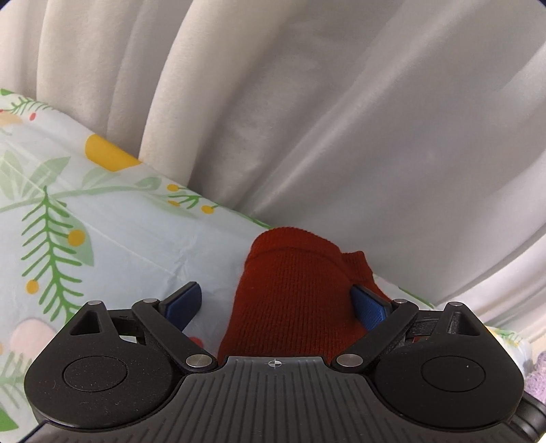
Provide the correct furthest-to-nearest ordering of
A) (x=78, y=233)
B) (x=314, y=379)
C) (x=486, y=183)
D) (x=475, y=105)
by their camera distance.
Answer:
1. (x=486, y=183)
2. (x=475, y=105)
3. (x=78, y=233)
4. (x=314, y=379)

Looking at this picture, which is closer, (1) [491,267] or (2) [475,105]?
(2) [475,105]

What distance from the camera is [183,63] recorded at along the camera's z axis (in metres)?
0.151

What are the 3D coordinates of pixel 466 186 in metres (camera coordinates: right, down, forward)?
(0.211, -0.044, 0.223)

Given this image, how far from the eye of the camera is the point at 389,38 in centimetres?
15.0

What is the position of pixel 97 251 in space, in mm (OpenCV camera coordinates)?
(-118, 17, 140)

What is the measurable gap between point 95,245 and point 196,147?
0.422ft

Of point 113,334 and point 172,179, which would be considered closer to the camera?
point 113,334

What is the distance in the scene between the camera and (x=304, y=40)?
166 millimetres

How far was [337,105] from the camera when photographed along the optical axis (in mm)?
202

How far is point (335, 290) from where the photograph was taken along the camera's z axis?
0.427 feet

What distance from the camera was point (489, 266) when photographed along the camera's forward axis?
288 millimetres

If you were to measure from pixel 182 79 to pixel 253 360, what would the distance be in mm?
189

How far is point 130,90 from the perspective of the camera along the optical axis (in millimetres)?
188

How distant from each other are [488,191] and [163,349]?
328 mm

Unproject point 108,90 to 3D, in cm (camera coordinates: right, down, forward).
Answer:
(-16.5, -13.4, 18.6)

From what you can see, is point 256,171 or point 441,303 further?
point 441,303

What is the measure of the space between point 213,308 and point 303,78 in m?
0.193

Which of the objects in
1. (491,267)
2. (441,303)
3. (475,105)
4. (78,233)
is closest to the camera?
(78,233)

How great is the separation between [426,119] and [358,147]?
7.3cm

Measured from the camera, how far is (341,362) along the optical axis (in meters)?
0.060

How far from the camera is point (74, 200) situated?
0.148 m
